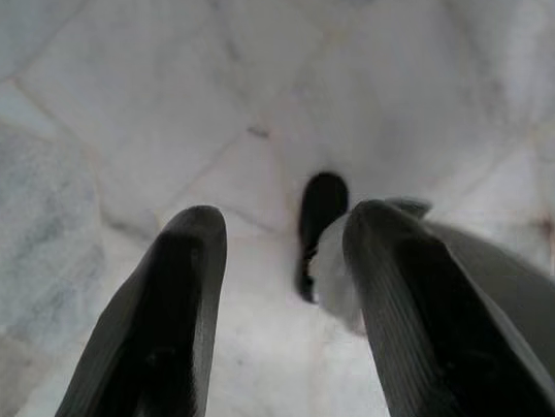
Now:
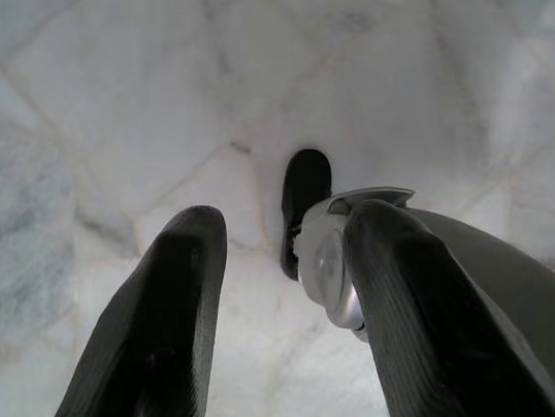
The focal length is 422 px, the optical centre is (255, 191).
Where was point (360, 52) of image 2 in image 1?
[367, 24]
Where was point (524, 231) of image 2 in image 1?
[552, 186]
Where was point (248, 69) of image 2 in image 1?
[257, 54]
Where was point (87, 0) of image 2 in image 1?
[92, 5]
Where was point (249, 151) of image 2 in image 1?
[267, 134]
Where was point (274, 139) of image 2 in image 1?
[291, 121]
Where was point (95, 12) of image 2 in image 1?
[101, 16]
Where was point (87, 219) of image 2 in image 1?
[113, 220]
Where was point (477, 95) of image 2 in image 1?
[489, 54]
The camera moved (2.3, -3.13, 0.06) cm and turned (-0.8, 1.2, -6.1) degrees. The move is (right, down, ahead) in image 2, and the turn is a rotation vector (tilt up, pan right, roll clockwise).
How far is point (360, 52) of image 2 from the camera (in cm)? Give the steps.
Same point in image 1: (367, 24)
Lens distortion: small
With the camera's turn undone = (367, 24) rotated by (0.8, -1.2, 6.1) degrees = (376, 31)
Shift in y = 31 - 52 = -21 px
Pixels from centre = 31 - 191 = -160 px
Depth = (focal length × move down - pixels from centre × move ahead) / shift = (422 × (-3.13) - (-160) × 0.06) / (-21) = (-1320.86 - (-9.6)) / (-21) = -1311.26 / (-21) = 62.4 cm
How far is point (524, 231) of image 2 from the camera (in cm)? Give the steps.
Same point in image 1: (552, 186)
Lens distortion: small
With the camera's turn undone = (552, 186) rotated by (0.8, -1.2, 6.1) degrees = (538, 211)
Shift in y = 211 - 231 = -20 px
Pixels from centre = 211 - 191 = 20 px
Depth = (focal length × move down - pixels from centre × move ahead) / shift = (422 × (-3.13) - 20 × 0.06) / (-20) = (-1320.86 - 1.2) / (-20) = -1322.06 / (-20) = 66.1 cm
